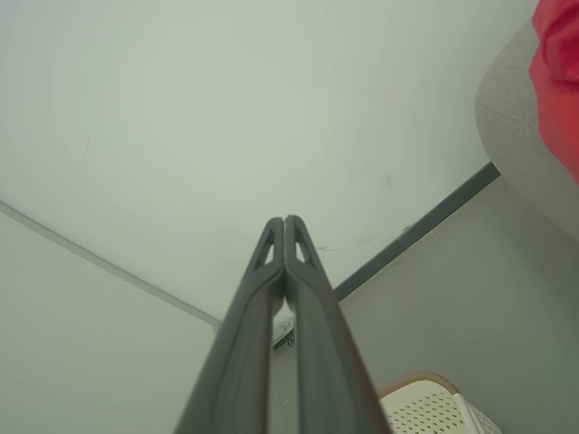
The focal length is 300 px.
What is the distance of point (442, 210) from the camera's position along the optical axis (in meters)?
0.84

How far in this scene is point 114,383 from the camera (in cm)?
73.1

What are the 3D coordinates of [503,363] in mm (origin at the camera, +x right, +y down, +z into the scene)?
(378, 259, 527)

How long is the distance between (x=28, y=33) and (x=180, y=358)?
3.037ft

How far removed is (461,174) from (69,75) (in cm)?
96.4

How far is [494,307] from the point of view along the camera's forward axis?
60.2 cm

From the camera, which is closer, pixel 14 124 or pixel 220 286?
pixel 14 124

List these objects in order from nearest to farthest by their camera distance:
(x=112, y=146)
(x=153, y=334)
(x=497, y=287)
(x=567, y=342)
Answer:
(x=567, y=342), (x=497, y=287), (x=112, y=146), (x=153, y=334)

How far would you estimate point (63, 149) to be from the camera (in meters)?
0.76

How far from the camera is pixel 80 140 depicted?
2.445ft

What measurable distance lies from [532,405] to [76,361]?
0.97 meters

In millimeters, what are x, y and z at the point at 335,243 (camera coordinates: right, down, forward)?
(133, 80, 903)

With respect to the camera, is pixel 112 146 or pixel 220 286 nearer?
pixel 112 146

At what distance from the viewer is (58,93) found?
0.69 metres

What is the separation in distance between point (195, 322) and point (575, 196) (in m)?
1.04

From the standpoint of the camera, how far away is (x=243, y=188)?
0.81 metres

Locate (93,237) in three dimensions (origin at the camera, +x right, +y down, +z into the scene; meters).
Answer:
(-0.626, 0.065, 0.912)

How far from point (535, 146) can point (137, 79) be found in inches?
28.78

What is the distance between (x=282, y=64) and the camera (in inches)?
26.01

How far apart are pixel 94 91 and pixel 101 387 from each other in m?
0.73

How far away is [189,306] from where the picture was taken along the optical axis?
1.06 m

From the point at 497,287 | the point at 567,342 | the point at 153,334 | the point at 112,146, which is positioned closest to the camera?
the point at 567,342

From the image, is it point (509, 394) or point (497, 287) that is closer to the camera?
point (509, 394)
